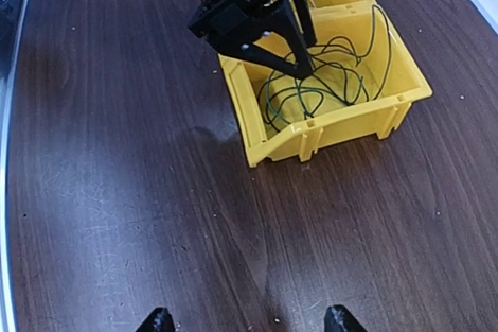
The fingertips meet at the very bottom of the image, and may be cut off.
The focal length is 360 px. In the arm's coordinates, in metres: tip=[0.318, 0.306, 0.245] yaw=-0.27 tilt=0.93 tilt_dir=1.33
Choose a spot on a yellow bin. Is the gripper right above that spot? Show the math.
Yellow bin: at (373, 82)
Where the gripper would land: (261, 321)
Gap right in the picture ≈ 0.139 m
Gap up in the picture ≈ 0.248 m
Picture right, in the arm's axes = (cos(yaw), sin(yaw)) = (cos(-0.27), sin(-0.27)) = (0.964, -0.267)
Picture up, in the arm's axes = (-sin(yaw), cos(yaw)) = (0.267, 0.964)
Move = gap right · picture right + gap up · picture up = 0.139 · (0.964, -0.267) + 0.248 · (0.267, 0.964) = (0.200, 0.202) m
Goal = tip + move = (0.318, 0.306) + (0.200, 0.202) = (0.518, 0.508) m
Length of the move = √(0.200² + 0.202²) = 0.284 m
Lined up (within 0.02 m)? 0.284 ≥ 0.02, so no
